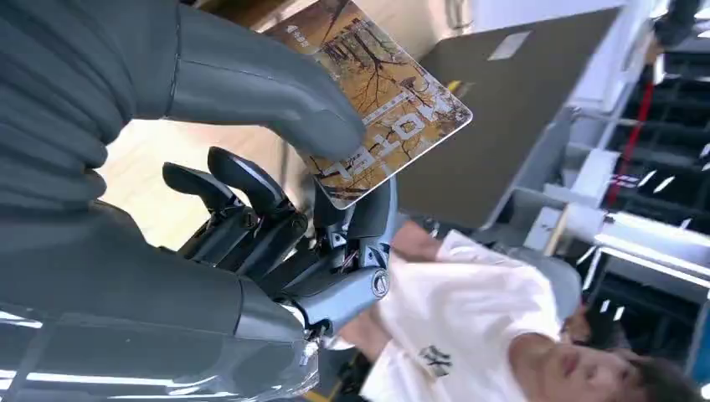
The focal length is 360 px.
Seen from the camera, point (630, 260) lies at a depth of 15.0 ft.
The estimated depth of point (681, 120) from the camera is 15.3 ft.
Comparing point (579, 36) with point (629, 196), the object at greater depth is point (629, 196).
The segment joining point (630, 260) and point (681, 120) has a length of 6.4 ft.
Measured from the camera, the farther of point (540, 202) and point (677, 246) is point (677, 246).
From where the picture was taken, point (523, 241) is about 8.7 ft away.
